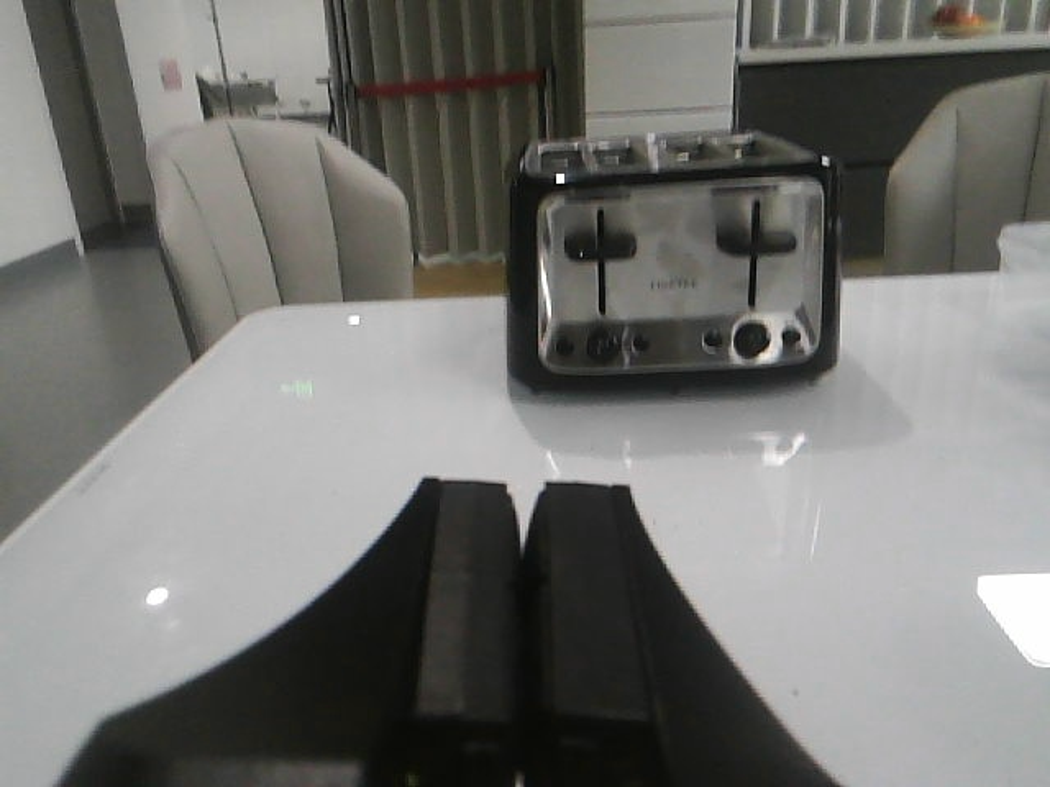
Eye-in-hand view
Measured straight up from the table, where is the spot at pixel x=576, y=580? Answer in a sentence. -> Its height is 20.9 centimeters.
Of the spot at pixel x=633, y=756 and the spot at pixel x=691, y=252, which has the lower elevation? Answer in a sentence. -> The spot at pixel x=691, y=252 is lower.
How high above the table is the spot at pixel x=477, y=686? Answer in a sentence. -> It's 21.0 centimeters up.
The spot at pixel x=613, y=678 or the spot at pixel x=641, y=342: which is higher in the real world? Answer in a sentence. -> It's the spot at pixel x=613, y=678.
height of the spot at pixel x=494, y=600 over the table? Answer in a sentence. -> Its height is 20.9 centimeters.
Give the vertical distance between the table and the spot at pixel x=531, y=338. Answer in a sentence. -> It's 5.4 centimeters up.
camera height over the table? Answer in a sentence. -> The camera is at 26.5 centimeters.
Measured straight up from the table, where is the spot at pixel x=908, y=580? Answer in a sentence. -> It's 0.0 centimeters up.
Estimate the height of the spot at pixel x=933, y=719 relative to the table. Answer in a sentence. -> Its height is 0.0 centimeters.
